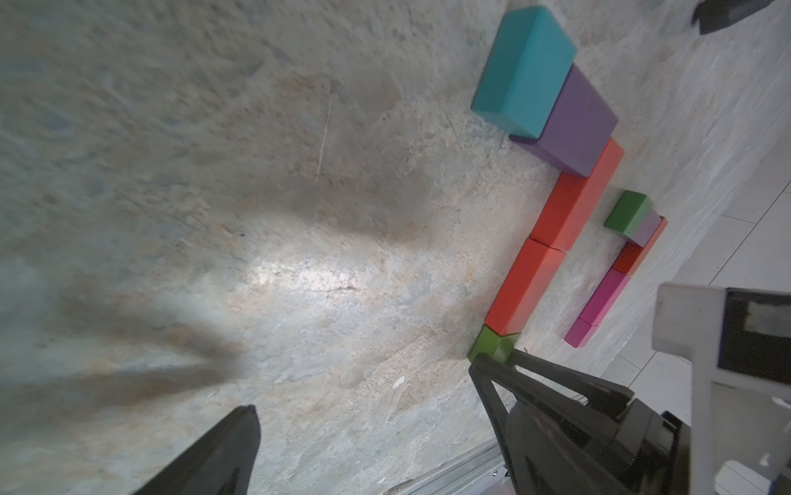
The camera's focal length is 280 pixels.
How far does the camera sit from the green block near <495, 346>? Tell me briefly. Looks like 18.5 centimetres.
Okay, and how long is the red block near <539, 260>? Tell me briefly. Roughly 6.0 centimetres at its longest.
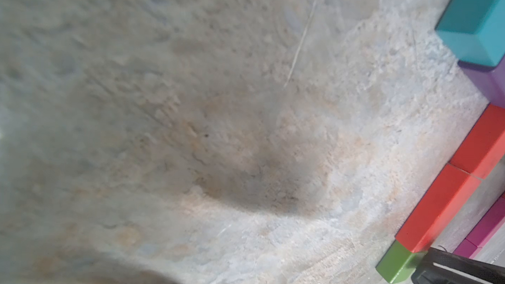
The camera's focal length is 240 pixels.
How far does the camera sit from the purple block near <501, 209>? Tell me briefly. Looks like 26.9 centimetres.
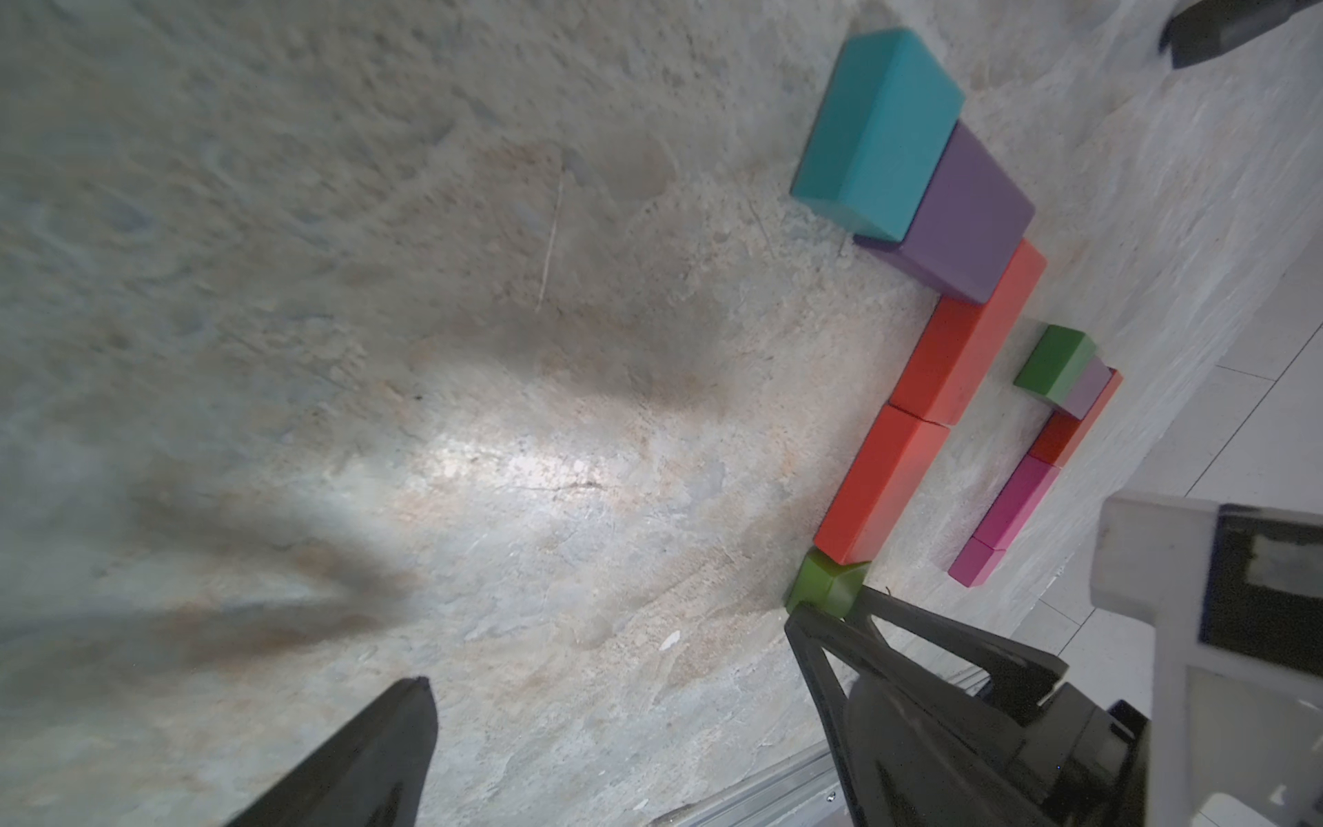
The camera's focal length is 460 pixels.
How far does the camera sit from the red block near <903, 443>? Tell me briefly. Looks like 16.7 centimetres.
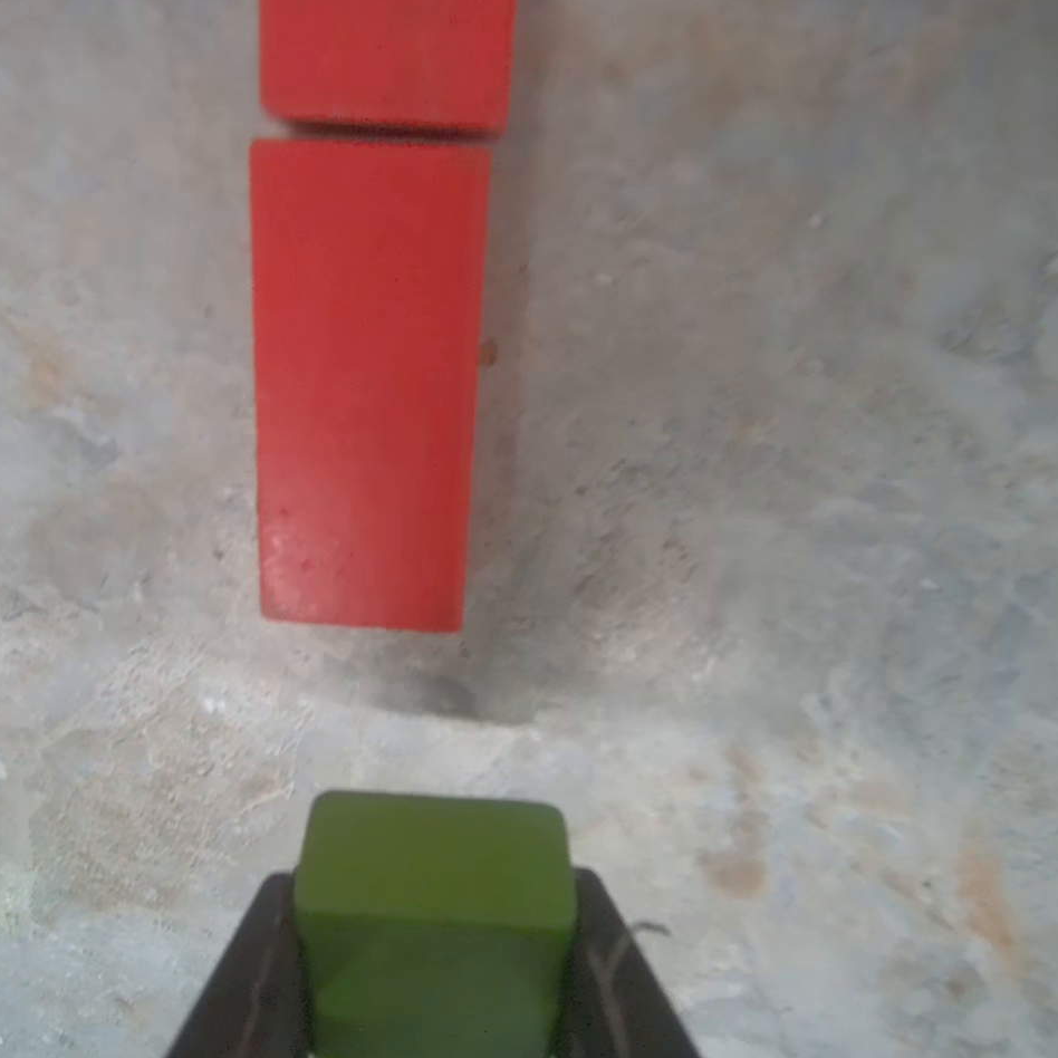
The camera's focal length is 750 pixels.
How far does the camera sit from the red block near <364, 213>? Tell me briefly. Looks like 9.2 centimetres.
